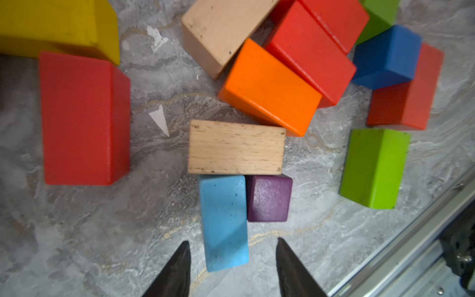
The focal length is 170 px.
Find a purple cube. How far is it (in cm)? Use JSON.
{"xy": [268, 198], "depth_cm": 10.7}
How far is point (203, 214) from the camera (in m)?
0.098
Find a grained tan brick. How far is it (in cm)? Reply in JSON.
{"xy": [236, 147], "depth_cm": 9.7}
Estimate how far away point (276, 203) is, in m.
0.109
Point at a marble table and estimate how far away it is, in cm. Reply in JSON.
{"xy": [76, 231], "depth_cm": 10.7}
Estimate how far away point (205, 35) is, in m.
0.085
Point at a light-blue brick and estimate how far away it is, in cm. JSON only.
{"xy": [223, 221], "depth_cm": 10.1}
